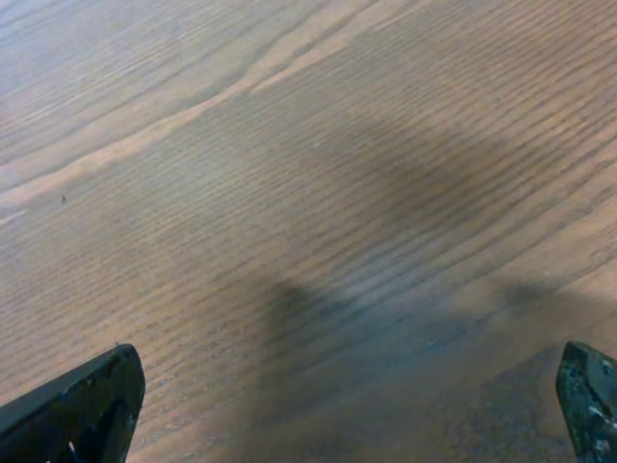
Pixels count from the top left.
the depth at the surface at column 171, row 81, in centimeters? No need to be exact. 26
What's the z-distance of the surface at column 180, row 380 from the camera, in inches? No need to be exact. 6
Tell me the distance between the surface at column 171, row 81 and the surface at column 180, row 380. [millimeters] 180
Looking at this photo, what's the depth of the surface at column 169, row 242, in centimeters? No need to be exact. 20
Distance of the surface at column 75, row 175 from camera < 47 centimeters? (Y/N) Y
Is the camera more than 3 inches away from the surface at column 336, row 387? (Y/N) Y
